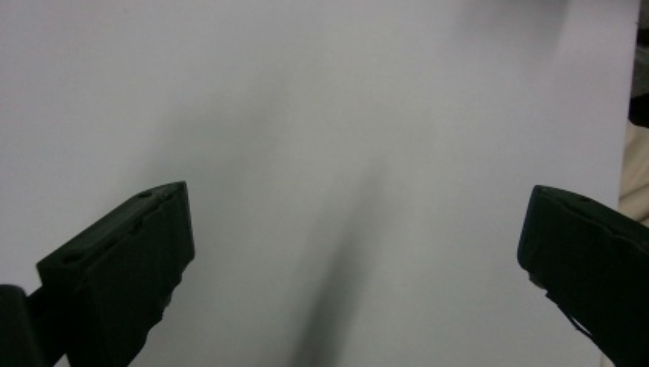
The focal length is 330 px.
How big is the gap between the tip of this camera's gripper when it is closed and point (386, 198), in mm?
74

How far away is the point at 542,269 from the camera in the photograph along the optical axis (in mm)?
80

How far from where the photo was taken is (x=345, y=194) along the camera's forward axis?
0.594 ft

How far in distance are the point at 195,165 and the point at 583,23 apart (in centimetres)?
28.0

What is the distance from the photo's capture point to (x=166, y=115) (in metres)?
0.18

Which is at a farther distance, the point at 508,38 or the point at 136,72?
the point at 508,38

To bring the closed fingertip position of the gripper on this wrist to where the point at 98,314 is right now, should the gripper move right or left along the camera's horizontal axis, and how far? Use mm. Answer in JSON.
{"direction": "left", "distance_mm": 49}

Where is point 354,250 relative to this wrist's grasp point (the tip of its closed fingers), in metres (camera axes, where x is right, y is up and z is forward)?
(0.006, -0.027, 0.059)

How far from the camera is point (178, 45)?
197 mm

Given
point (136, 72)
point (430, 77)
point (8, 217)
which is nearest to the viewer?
point (8, 217)

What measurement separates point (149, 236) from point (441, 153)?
16.6 cm

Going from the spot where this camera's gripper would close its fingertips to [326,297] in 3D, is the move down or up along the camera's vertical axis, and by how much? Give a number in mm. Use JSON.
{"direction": "down", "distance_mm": 49}

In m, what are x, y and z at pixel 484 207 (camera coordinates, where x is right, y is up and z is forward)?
(0.090, -0.013, 0.188)

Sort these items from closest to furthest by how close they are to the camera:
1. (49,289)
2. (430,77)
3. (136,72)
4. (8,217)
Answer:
(49,289) → (8,217) → (136,72) → (430,77)

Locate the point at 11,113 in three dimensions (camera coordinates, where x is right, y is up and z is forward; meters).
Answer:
(-0.165, 0.037, 0.174)

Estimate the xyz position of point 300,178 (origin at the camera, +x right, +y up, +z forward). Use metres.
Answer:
(-0.013, 0.003, 0.181)

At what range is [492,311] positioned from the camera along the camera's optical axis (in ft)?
0.56

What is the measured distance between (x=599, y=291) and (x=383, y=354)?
11.4 centimetres

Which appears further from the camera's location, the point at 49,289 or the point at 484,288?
the point at 484,288

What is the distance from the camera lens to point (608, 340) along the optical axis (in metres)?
0.07

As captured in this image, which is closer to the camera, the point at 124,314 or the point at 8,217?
the point at 124,314

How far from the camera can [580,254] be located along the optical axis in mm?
71

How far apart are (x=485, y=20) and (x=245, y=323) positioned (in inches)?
9.59

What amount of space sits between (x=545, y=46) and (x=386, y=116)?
0.13 m

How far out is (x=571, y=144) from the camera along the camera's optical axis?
206 mm

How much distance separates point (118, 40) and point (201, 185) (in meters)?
0.10

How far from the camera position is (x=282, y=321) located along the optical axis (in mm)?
159
